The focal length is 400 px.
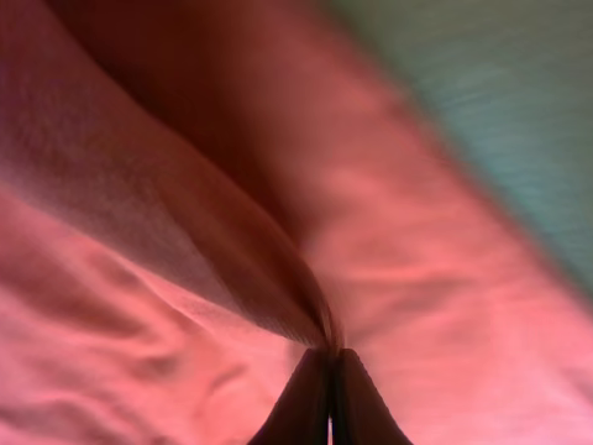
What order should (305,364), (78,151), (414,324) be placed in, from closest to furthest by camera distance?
(305,364)
(78,151)
(414,324)

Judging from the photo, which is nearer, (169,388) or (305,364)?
(305,364)

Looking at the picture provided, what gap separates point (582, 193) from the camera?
0.110 metres

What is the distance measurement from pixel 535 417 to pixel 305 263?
0.124m

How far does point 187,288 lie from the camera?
0.129 metres

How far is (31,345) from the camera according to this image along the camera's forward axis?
5.88 inches

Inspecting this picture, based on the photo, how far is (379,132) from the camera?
0.338 ft

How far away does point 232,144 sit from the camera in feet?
0.368

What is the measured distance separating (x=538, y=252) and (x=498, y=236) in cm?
1.6

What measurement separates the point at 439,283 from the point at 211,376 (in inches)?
3.57

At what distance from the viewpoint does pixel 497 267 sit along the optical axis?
12.4 centimetres

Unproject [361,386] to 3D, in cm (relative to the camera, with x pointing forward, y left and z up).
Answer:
(7.1, -1.2, -2.9)

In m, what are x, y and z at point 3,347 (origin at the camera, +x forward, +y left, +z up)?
(0.150, 0.103, -0.044)

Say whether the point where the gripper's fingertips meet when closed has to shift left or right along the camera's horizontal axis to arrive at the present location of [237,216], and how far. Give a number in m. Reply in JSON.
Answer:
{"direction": "left", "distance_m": 0.024}

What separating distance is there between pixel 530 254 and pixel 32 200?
15.0cm

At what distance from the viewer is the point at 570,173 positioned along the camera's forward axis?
0.106 metres

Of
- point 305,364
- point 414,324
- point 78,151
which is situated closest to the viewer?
point 305,364

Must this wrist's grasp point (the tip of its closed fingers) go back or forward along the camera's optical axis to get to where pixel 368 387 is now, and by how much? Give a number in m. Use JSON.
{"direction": "back", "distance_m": 0.023}

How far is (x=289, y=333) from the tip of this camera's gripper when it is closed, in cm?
3.7

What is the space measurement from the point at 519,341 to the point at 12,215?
174 mm

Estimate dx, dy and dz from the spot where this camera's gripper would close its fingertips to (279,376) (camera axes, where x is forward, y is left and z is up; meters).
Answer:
(0.054, 0.013, -0.022)

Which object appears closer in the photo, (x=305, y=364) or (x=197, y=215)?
(x=305, y=364)

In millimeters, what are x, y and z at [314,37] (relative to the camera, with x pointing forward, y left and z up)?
(93, -4, 43)

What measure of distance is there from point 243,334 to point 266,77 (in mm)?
84

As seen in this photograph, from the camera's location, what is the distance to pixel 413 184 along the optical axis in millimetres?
110

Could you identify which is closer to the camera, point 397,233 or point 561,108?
point 561,108

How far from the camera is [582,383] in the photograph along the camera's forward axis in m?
0.151
